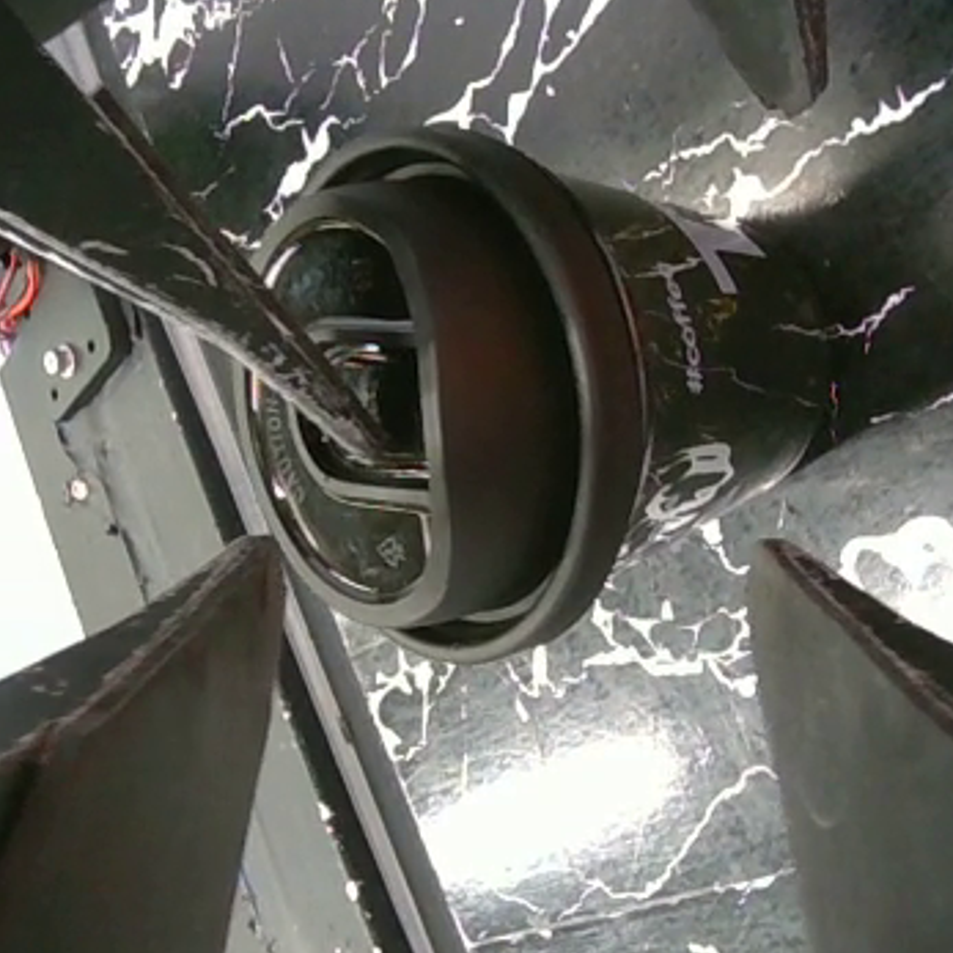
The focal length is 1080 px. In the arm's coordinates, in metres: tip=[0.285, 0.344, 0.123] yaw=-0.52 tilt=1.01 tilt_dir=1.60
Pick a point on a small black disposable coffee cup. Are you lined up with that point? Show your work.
Small black disposable coffee cup: at (591, 369)
Spot straight below the gripper: (563, 549)
Error right in the image ≈ 0.009 m
Error up in the image ≈ 0.027 m
Image right, in the arm's axes = (cos(yaw), sin(yaw)) = (cos(-0.52), sin(-0.52)) = (0.868, -0.497)
Image up, in the arm's axes = (-sin(yaw), cos(yaw)) = (0.497, 0.868)
Move = error right * image right + error up * image up = 0.009 * (0.868, -0.497) + 0.027 * (0.497, 0.868) = (0.021, 0.019) m
Target = tip + move = (0.285, 0.344) + (0.021, 0.019) = (0.306, 0.363) m
Distance to move = sqrt(0.021^2 + 0.019^2) = 0.028 m
Lined up (within 0.02 m)? 0.028 >= 0.02, so no
